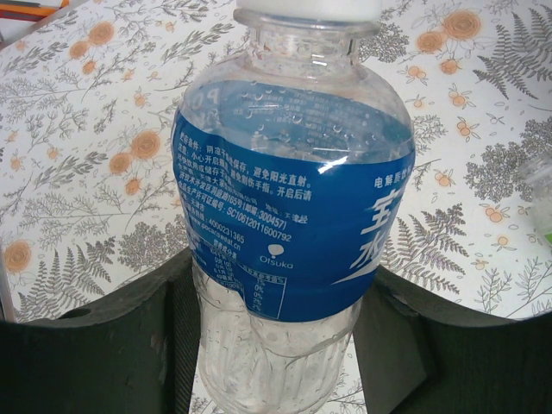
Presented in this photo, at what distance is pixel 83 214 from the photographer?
0.424 metres

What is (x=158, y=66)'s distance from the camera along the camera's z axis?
1.499 feet

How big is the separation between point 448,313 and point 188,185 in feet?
0.222

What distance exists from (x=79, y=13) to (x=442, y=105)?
53.1 centimetres

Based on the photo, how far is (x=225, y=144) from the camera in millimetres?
76

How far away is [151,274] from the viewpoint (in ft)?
0.352

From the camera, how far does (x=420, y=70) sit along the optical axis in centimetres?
38.9

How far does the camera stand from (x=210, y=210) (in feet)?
0.278

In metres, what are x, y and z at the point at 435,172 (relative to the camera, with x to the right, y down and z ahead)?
(0.173, -0.037, 0.359)

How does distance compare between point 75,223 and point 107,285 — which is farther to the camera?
point 75,223

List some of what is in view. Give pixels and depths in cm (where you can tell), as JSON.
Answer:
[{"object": "blue-label bottle", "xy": [293, 216], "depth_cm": 7.6}, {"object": "white cap", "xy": [306, 9]}]

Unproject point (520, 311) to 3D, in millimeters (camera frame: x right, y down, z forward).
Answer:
(233, 98, 315)

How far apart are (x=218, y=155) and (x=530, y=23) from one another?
1.542 feet

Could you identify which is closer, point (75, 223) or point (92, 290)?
point (92, 290)

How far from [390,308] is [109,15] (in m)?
0.584

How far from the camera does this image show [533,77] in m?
0.364

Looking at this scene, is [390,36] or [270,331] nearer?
[270,331]

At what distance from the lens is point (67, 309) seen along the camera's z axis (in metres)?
0.398
